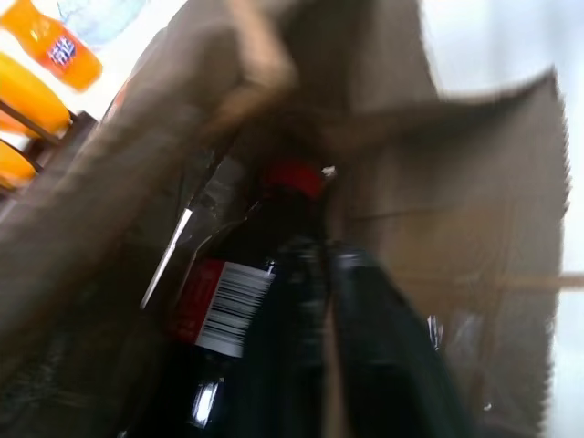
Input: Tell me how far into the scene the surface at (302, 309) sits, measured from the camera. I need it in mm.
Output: Estimated at 72 mm.
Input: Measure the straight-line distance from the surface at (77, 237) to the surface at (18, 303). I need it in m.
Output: About 0.021 m, straight-line.
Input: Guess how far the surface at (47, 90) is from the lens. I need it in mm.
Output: 355 mm.
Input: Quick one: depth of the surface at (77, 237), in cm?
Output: The camera is 9.0 cm from the surface at (77, 237).
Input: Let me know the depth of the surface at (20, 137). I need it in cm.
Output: Depth: 40.0 cm.
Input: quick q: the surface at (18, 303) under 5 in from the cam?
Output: Yep.
